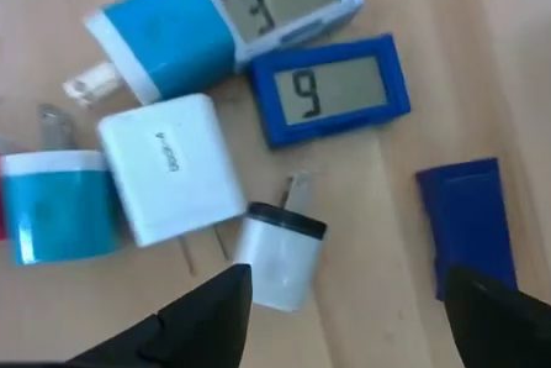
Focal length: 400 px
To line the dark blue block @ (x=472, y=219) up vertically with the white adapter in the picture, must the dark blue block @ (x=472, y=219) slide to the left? yes
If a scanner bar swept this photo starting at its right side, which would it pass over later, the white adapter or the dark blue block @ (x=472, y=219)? the white adapter
